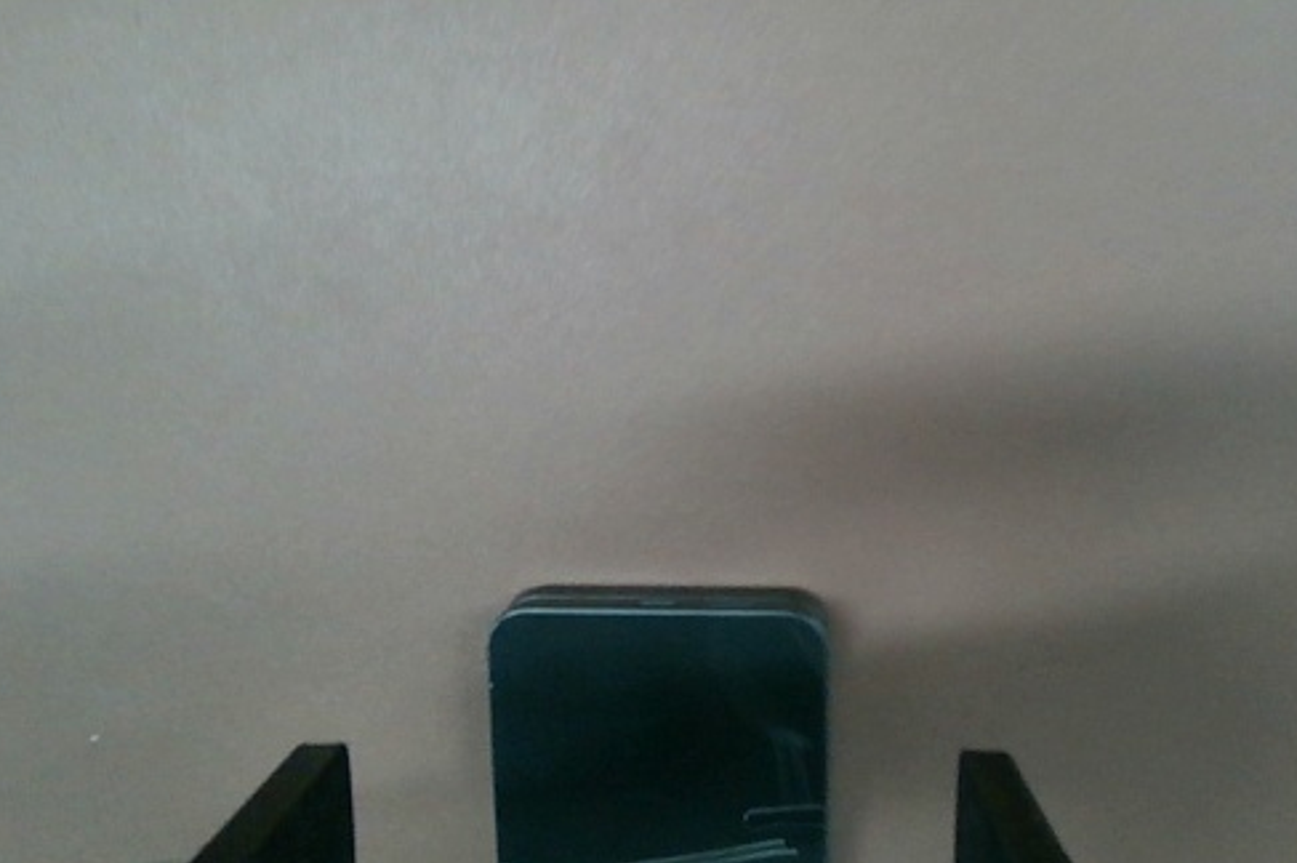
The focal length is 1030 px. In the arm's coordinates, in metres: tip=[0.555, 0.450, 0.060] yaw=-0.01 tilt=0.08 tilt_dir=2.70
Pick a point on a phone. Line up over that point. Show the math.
Phone: pixel (661, 715)
Where the gripper would land: (695, 669)
Gap right in the image ≈ -0.007 m
Gap up in the image ≈ -0.010 m
Image right, in the arm's axes = (cos(yaw), sin(yaw)) = (cos(-0.01), sin(-0.01)) = (1.000, -0.010)
Image up, in the arm's axes = (-sin(yaw), cos(yaw)) = (0.010, 1.000)
Move = gap right · image right + gap up · image up = -0.007 · (1.000, -0.010) + (-0.010) · (0.010, 1.000) = (-0.007, -0.010) m
Goal = tip + move = (0.555, 0.450) + (-0.007, -0.010) = (0.548, 0.440) m
Length of the move = √((-0.007)² + (-0.010)²) = 0.012 m
Already lined up (within 0.02 m)? 0.012 < 0.02, so yes
